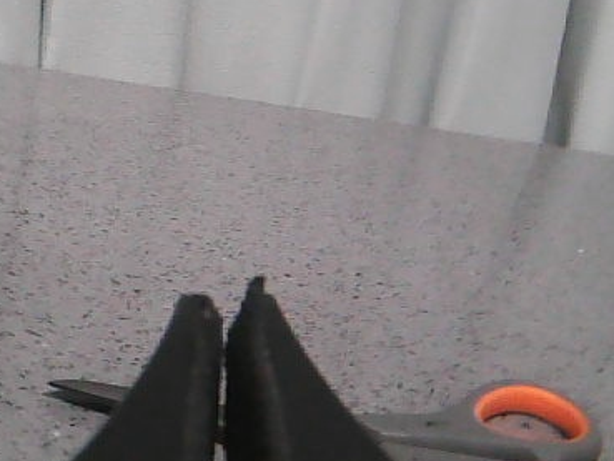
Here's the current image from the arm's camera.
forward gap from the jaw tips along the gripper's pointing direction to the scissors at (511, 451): 11.3 cm
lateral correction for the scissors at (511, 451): right
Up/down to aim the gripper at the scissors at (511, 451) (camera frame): down
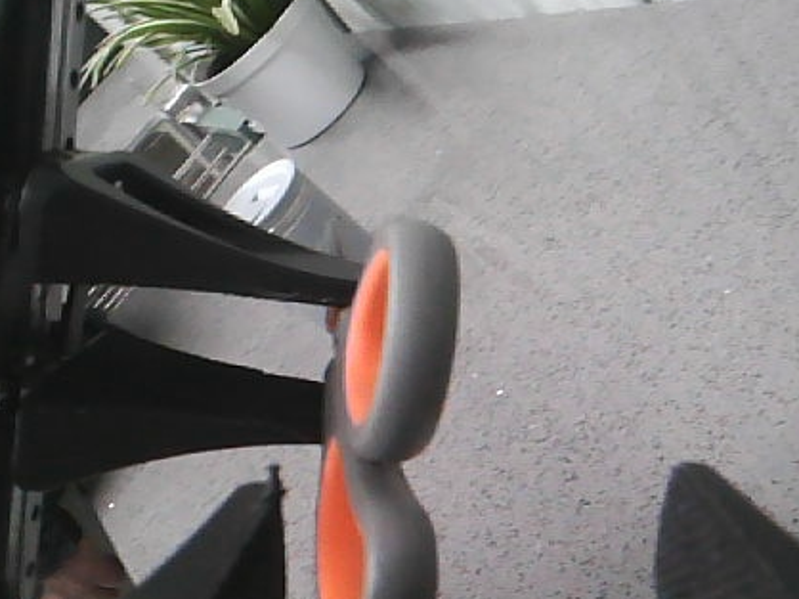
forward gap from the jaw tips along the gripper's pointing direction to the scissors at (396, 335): 3.1 cm
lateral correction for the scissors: left
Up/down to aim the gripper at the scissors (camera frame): up
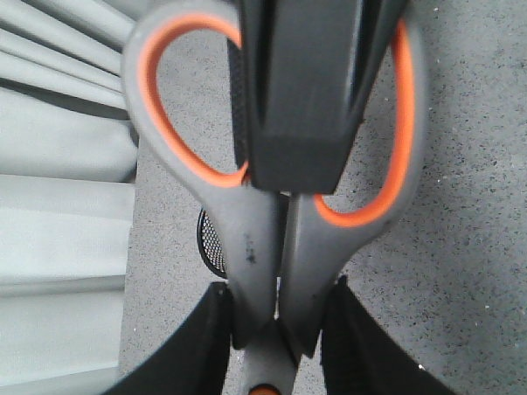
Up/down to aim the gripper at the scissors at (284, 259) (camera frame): up
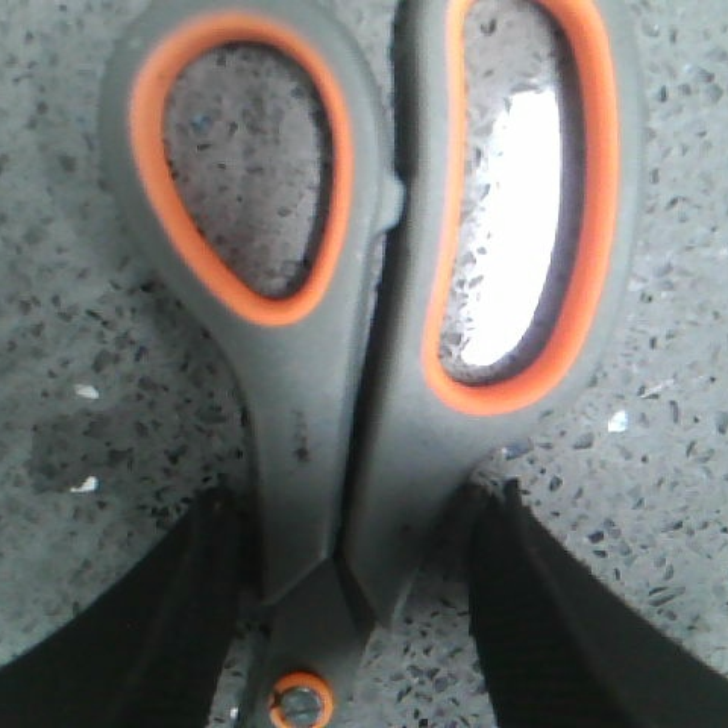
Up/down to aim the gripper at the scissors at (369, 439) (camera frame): up
